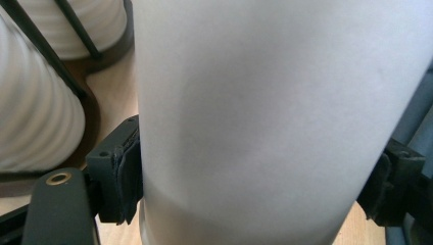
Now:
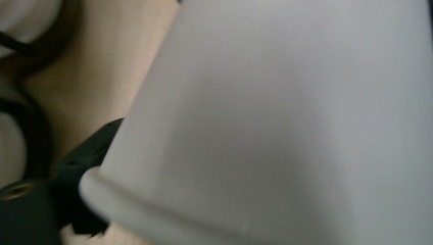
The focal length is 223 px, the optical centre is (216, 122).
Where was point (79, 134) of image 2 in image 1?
[120, 120]
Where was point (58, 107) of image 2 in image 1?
[107, 99]
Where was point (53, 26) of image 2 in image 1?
[117, 43]
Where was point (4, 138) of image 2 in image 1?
[76, 109]
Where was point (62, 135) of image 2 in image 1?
[107, 119]
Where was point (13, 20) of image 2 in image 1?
[99, 35]
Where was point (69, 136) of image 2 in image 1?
[113, 120]
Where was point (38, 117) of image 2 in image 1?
[94, 103]
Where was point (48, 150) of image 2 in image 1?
[97, 128]
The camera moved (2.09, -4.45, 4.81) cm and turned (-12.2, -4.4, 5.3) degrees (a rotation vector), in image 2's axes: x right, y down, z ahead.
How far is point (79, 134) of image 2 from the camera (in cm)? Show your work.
Match in image 1: (120, 120)
Lens distortion: small
Without the rotation = (120, 120) rotated by (12.2, 4.4, -5.3) degrees = (136, 81)
Shift in x = 136 − 79 = 57 px
Pixels from centre = 136 − 216 = -80 px
Depth = (focal length × move right − pixels from centre × move ahead) / shift = (223 × 2.09 − (-80) × 4.81) / 57 = (466.07 − (-384.8)) / 57 = 850.87 / 57 = 14.9 cm
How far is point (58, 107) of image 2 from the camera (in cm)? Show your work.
Match in image 1: (107, 99)
Lens distortion: small
Without the rotation = (107, 99) rotated by (12.2, 4.4, -5.3) degrees = (120, 61)
Shift in x = 120 − 58 = 62 px
Pixels from centre = 120 − 216 = -96 px
Depth = (focal length × move right − pixels from centre × move ahead) / shift = (223 × 2.09 − (-96) × 4.81) / 62 = (466.07 − (-461.76)) / 62 = 927.83 / 62 = 15.0 cm
